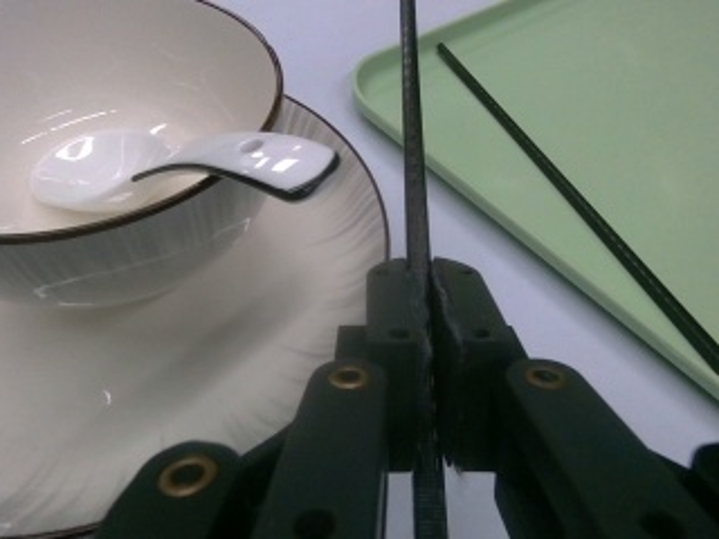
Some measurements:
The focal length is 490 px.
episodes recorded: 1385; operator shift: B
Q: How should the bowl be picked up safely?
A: Grip it gently by the rim and keep it level so the spoon doesn't slide out.
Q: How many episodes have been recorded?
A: 1385 episodes
Q: Compute the depth of the white spoon seen at [223, 158] in camera coordinates.
A: The camera is 11 cm from the white spoon seen at [223, 158].
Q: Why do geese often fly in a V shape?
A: Flying in a V lets each bird save energy by using the lift from the bird ahead.
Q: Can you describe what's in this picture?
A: A black gripper holds a thin dark stick upright in front of a white bowl with a spoon in it, a large white plate, and a green tray with another dark stick on it.
